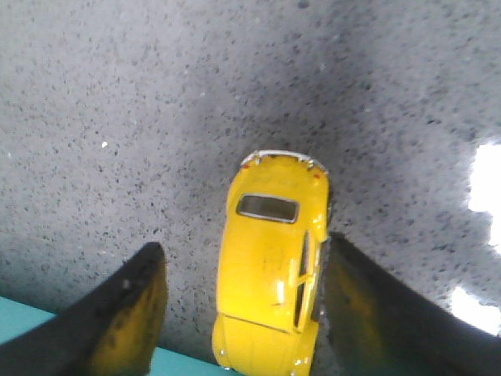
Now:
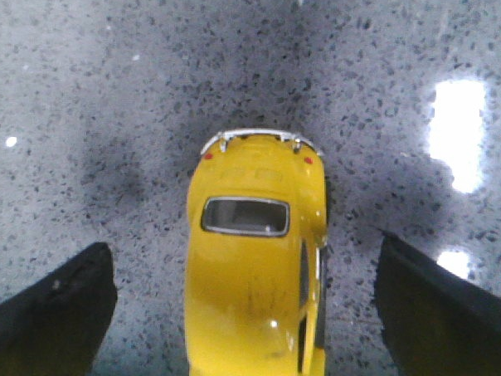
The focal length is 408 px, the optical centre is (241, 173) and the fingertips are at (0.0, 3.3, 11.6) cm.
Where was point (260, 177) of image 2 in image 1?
[281, 183]
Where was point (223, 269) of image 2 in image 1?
[248, 240]
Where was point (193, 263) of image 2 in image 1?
[228, 233]
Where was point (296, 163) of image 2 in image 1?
[308, 177]
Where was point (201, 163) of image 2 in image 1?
[240, 171]
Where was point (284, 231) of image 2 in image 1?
[293, 221]
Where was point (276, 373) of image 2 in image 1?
[277, 319]
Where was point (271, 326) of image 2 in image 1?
[277, 284]
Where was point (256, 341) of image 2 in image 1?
[266, 294]
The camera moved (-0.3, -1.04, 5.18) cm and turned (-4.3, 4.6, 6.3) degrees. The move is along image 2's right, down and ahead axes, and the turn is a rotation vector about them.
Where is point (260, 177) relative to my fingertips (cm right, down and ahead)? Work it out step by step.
Same point in image 1: (281, 183)
Lens distortion: small
Corrected for the turn = (281, 183) rotated by (4.3, -4.6, -6.3) degrees = (247, 150)
Disparity in y = 150 − 177 = -27 px
Pixels from centre = 150 − 173 = -23 px
Depth = (focal length × move down − pixels from centre × move ahead) ÷ disparity = (408 × (-1.04) − (-23) × 5.18) ÷ (-27) = (-424.32 − (-119.14)) ÷ (-27) = -305.18 ÷ (-27) = 11.3 cm
Right of the camera = (x − centre x) × depth ÷ focal length = (260 − 241) × 11.3 ÷ 408 = 0.5 cm
Down from the camera = (y − centre y) × depth ÷ focal length = (177 − 173) × 11.3 ÷ 408 = 0.1 cm
From the fingertips = (right, down, depth) − fingertips = (0.5, 0.1, 11.3) − (0.0, 3.3, 11.6) = (0.5, -3.2, -0.3) cm
Is that point where the fingertips would close? no
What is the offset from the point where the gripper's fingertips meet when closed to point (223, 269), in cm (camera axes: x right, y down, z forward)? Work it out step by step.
Same point in image 1: (248, 240)
Lens distortion: small
Corrected for the turn = (248, 240) rotated by (4.3, -4.6, -6.3) degrees = (221, 210)
Disparity in y = 210 − 269 = -59 px
Pixels from centre = 210 − 173 = 37 px
Depth = (focal length × move down − pixels from centre × move ahead) ÷ disparity = (408 × (-1.04) − 37 × 5.18) ÷ (-59) = (-424.32 − 191.66) ÷ (-59) = -615.98 ÷ (-59) = 10.4 cm
Right of the camera = (x − centre x) × depth ÷ focal length = (223 − 241) × 10.4 ÷ 408 = -0.5 cm
Down from the camera = (y − centre y) × depth ÷ focal length = (269 − 173) × 10.4 ÷ 408 = 2.4 cm
From the fingertips = (right, down, depth) − fingertips = (-0.5, 2.4, 10.4) − (0.0, 3.3, 11.6) = (-0.5, -0.9, -1.2) cm
Is that point where the fingertips would close? maybe
